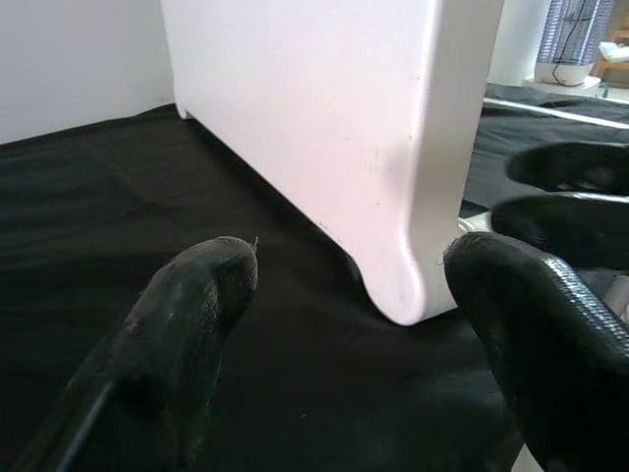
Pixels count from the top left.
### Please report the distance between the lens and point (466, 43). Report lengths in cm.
17.4 centimeters

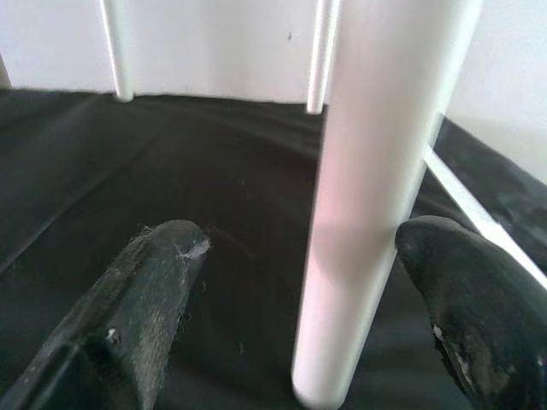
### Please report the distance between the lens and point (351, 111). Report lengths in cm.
8.6 centimeters

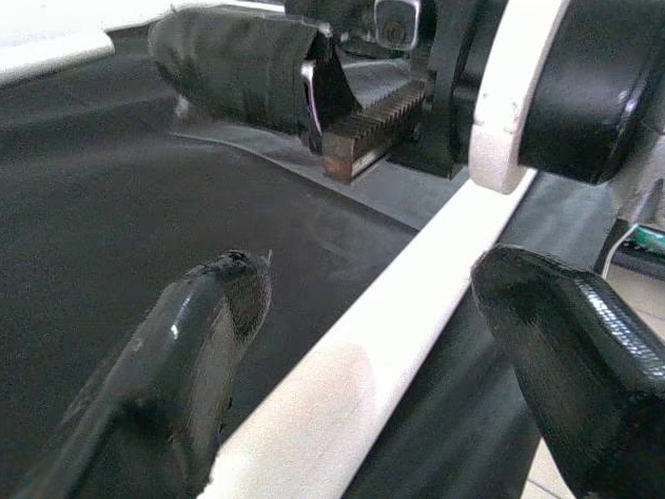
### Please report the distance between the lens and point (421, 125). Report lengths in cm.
11.0 centimeters

